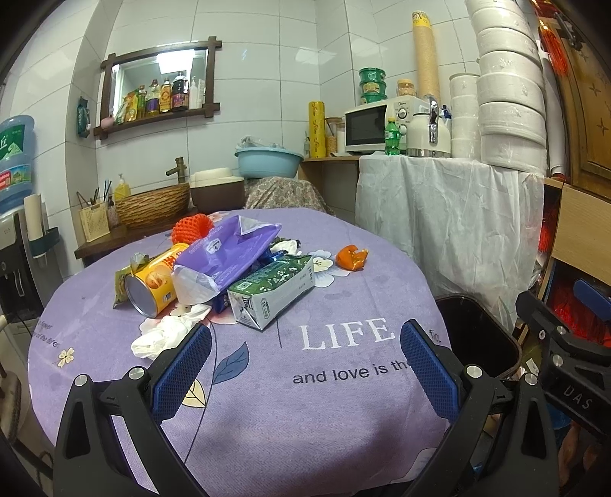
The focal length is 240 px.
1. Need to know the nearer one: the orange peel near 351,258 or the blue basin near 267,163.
the orange peel
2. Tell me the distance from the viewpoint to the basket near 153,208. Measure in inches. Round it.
31 in
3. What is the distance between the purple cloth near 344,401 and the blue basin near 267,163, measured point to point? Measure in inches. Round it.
40 in
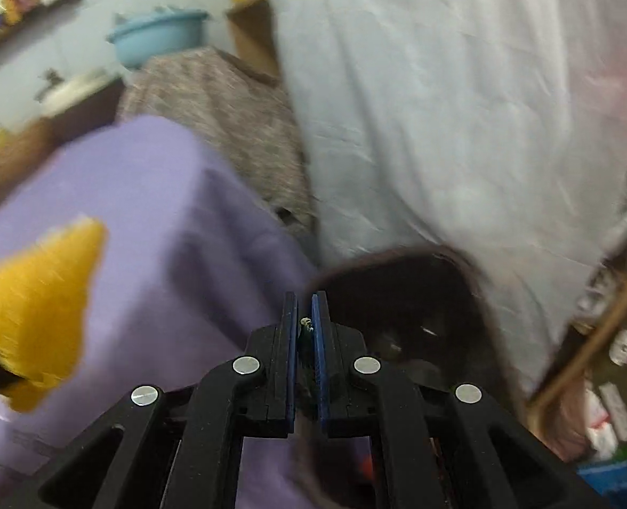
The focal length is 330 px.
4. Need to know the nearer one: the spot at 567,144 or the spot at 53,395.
the spot at 53,395
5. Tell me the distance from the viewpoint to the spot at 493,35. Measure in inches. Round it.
8 in
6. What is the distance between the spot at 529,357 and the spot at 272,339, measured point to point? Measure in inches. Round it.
14 in
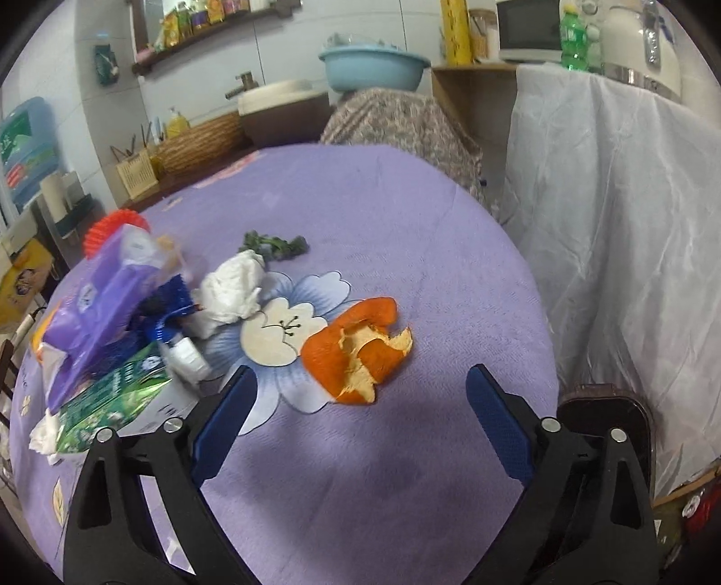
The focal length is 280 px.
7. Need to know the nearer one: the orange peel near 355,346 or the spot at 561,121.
the orange peel near 355,346
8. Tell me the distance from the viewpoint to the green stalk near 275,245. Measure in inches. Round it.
9 in
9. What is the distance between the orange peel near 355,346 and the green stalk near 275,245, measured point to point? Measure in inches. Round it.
5 in
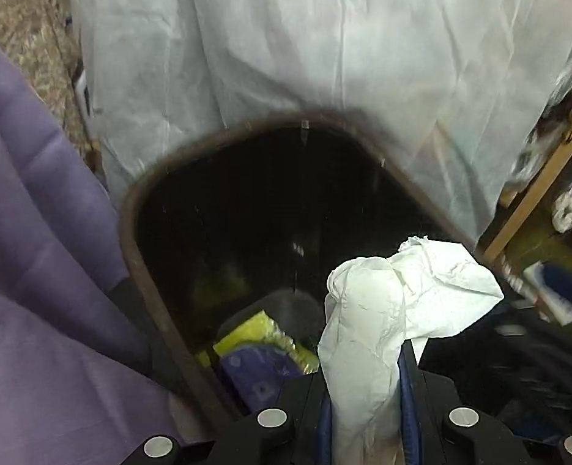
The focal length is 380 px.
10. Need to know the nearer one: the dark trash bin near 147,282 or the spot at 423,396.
the spot at 423,396
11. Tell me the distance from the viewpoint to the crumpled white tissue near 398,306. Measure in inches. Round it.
4 in
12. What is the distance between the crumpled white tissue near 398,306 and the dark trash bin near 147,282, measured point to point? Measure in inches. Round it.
7 in
